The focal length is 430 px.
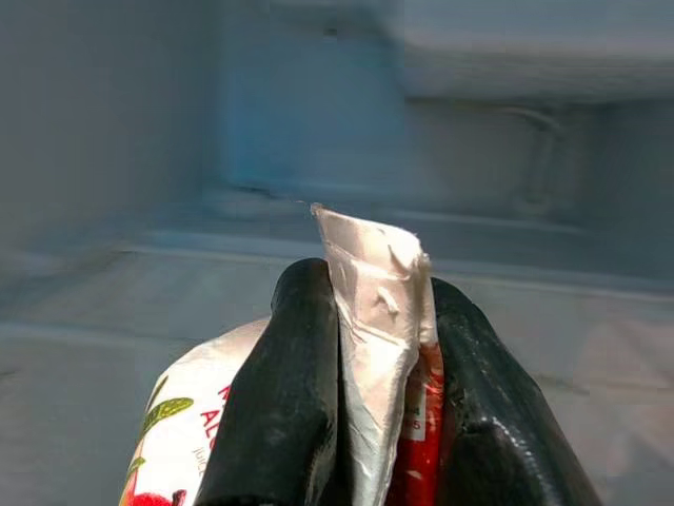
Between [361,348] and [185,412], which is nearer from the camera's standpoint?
[361,348]

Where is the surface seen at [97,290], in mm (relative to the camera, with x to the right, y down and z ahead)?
(-128, 23, 226)

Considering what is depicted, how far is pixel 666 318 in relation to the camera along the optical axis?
229mm

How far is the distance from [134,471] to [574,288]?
24.2cm

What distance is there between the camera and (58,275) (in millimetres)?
203

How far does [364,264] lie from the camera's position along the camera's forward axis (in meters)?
0.066

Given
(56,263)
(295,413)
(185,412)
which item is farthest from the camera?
(56,263)

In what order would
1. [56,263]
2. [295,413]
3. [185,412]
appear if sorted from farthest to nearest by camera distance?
[56,263] > [185,412] > [295,413]

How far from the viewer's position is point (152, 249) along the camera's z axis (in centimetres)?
25.4

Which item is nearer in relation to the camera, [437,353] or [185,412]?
[437,353]

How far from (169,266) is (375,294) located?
0.213 metres

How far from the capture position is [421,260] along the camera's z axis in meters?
0.061

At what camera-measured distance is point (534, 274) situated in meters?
0.256

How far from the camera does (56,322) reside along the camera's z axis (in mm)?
204

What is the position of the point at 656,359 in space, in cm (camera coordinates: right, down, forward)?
(17.6, 6.2, 23.4)

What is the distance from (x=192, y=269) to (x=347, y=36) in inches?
9.29

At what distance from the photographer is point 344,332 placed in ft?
0.217

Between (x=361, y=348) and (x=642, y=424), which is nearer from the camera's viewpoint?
(x=361, y=348)

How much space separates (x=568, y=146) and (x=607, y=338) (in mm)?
169

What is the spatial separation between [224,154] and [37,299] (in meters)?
0.223

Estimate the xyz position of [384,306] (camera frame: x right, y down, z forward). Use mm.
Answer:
(7, 9, 63)

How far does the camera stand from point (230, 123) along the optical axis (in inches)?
15.12
